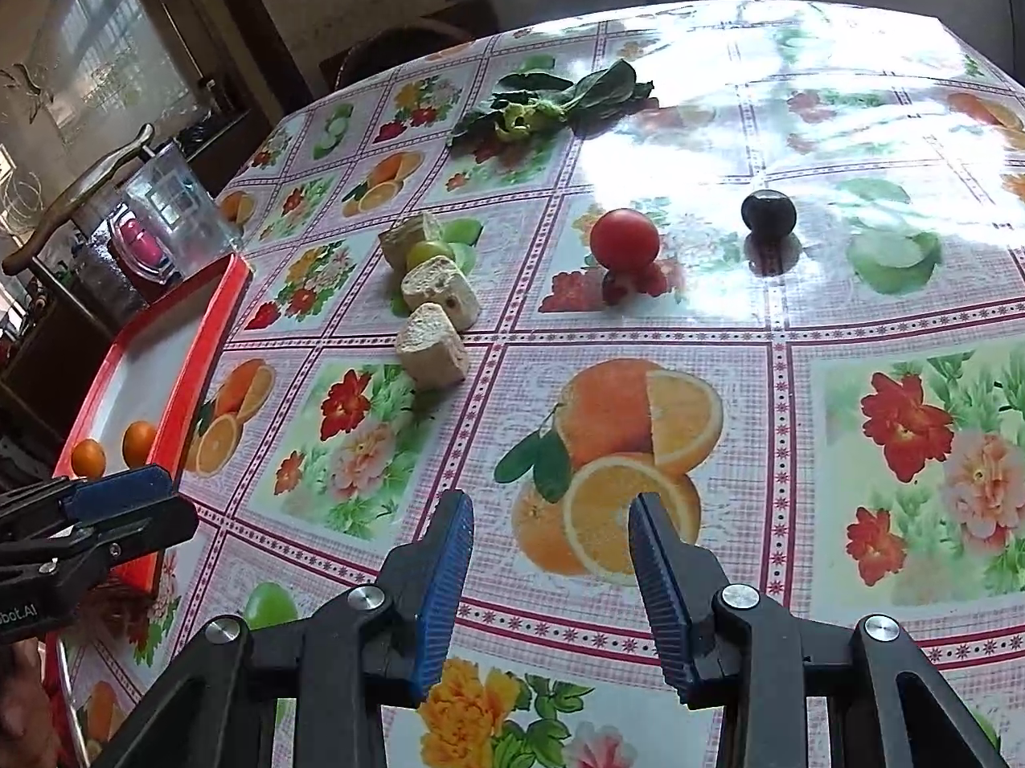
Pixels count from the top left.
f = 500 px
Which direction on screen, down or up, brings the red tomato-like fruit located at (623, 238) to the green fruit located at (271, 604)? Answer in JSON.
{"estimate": "down"}
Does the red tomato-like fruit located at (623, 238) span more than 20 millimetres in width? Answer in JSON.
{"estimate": true}
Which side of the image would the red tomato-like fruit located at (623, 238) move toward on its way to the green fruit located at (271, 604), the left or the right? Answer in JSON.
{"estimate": "left"}
